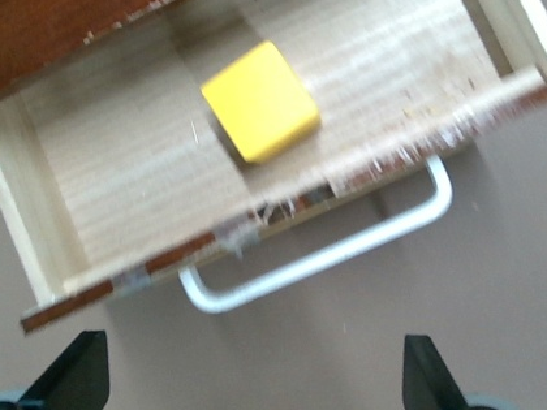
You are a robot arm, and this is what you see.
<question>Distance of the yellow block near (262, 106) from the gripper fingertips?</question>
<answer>14.8 centimetres</answer>
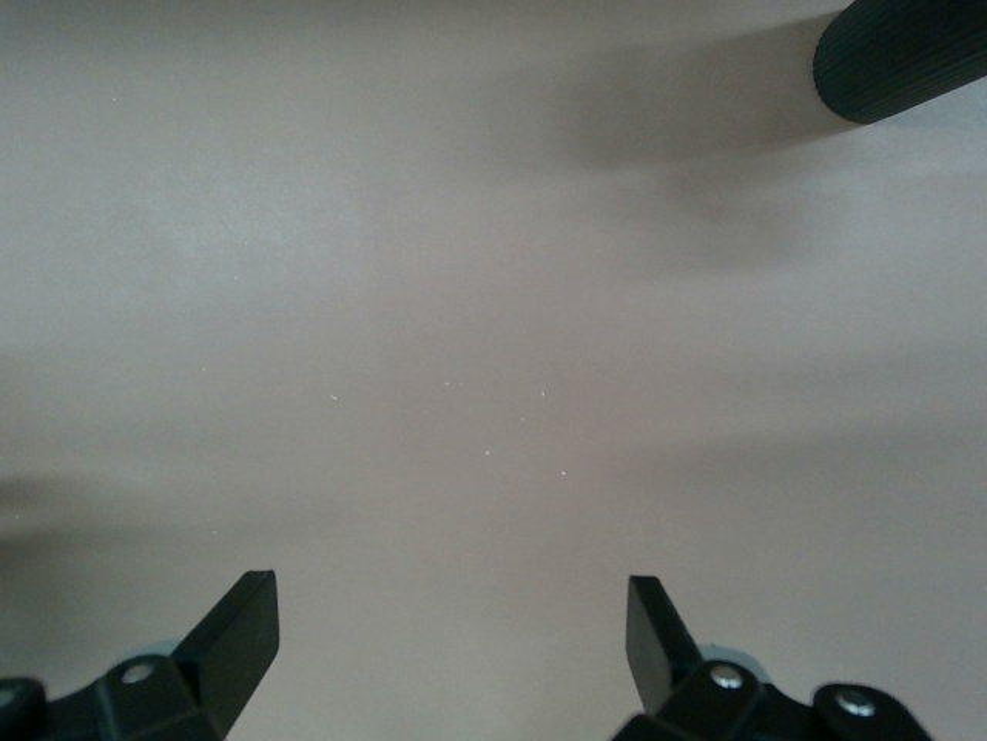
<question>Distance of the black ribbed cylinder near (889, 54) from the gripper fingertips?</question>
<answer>44.4 centimetres</answer>
